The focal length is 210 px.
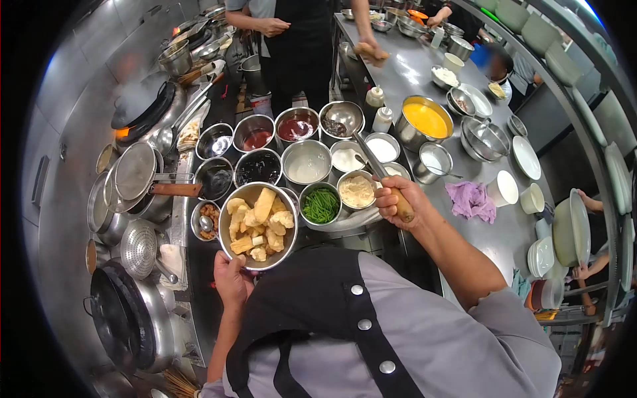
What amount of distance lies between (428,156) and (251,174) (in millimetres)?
569

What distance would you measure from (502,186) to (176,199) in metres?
1.20

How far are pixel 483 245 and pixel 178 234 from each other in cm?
108.0

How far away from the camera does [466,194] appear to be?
23.13 inches

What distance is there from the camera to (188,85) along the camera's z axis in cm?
86.7

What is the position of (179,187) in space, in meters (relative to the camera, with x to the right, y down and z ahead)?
(-0.407, -0.021, 0.415)

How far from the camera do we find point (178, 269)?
17.96 inches

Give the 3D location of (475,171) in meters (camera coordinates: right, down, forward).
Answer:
(0.556, -0.095, 0.686)

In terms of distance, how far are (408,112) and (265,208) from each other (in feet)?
1.82

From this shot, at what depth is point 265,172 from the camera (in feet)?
1.96

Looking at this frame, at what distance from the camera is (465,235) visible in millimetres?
590

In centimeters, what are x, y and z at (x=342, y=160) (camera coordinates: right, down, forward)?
(1.6, -11.8, 68.1)

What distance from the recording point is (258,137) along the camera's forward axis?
69.3 cm

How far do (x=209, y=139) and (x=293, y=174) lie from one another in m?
0.35

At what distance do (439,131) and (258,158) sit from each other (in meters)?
0.60

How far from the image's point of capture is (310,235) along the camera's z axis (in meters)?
1.14

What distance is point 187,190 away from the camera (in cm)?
40.1

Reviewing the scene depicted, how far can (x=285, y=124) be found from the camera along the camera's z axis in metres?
0.66
